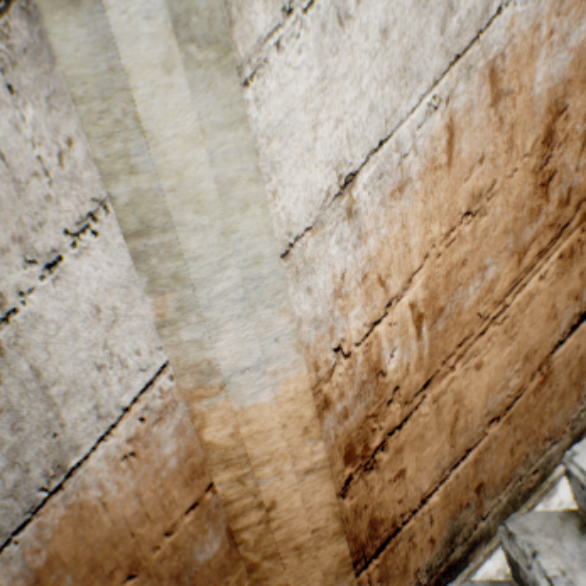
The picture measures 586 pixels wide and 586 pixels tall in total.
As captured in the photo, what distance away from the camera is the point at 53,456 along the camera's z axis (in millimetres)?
1153

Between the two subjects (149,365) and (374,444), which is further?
(374,444)

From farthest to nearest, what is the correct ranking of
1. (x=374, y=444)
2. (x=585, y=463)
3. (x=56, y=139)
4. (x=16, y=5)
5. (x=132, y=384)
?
1. (x=585, y=463)
2. (x=374, y=444)
3. (x=132, y=384)
4. (x=56, y=139)
5. (x=16, y=5)

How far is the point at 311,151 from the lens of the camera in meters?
1.07

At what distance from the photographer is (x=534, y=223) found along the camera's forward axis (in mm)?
1260

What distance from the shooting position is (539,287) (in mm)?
1332

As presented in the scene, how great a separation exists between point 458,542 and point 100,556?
101 cm

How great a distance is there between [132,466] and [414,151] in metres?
0.90

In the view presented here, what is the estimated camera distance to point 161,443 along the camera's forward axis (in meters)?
1.20

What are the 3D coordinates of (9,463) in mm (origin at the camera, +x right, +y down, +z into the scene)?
(-537, 336, 1135)

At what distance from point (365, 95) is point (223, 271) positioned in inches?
17.1

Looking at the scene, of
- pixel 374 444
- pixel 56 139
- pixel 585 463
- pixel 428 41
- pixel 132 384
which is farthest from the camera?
pixel 585 463

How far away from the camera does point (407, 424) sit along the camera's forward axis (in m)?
1.37

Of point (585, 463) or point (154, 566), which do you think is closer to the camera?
point (154, 566)

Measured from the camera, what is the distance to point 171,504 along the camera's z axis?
1264 mm

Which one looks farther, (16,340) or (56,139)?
(16,340)

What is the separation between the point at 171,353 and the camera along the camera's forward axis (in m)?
1.10

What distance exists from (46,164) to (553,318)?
3.96ft

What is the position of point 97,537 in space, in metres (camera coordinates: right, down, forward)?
(-0.42, 0.54, 1.24)

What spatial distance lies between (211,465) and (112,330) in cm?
37

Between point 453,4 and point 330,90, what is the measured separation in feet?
0.98

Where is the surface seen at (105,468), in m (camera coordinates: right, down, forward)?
(-0.38, 0.37, 1.19)

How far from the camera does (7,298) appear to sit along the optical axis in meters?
1.03
